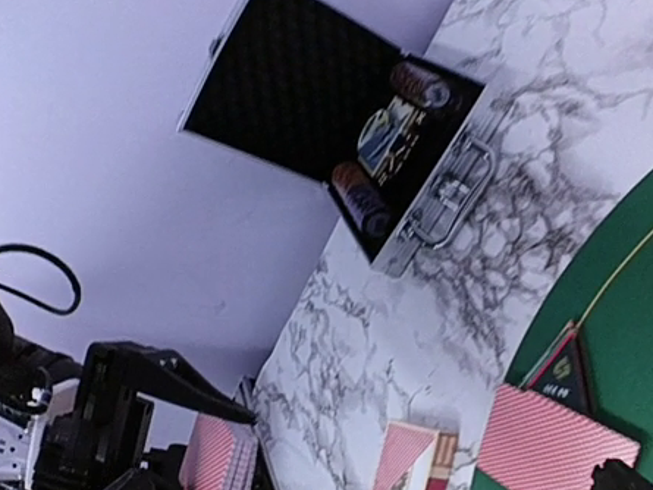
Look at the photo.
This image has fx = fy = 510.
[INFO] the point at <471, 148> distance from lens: 42.8 cm
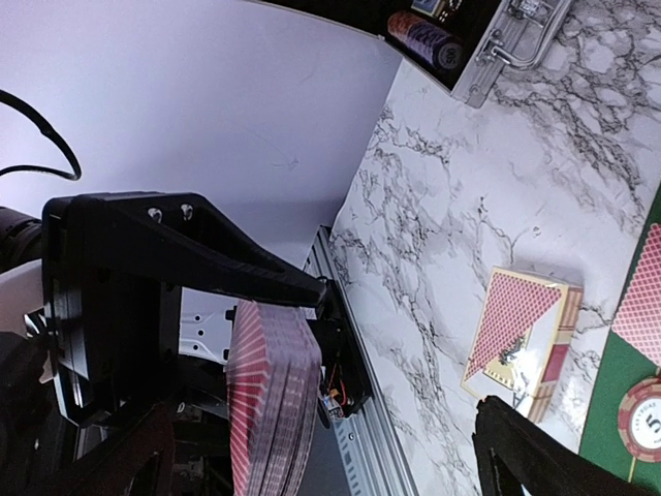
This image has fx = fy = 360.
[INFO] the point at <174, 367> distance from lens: 16.3 cm
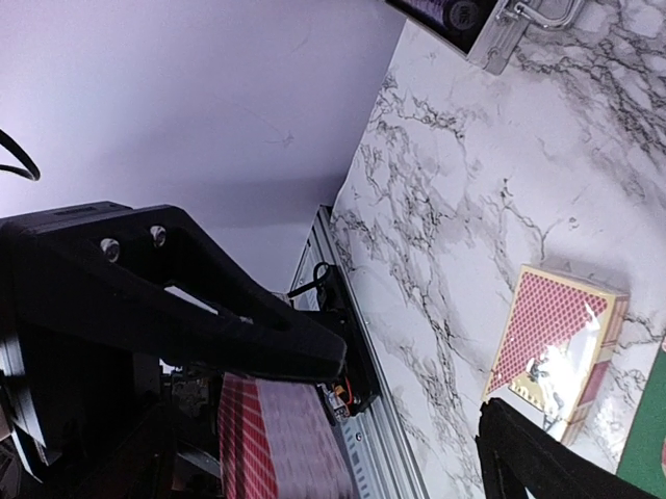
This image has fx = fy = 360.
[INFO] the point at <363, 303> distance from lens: 40.9 cm
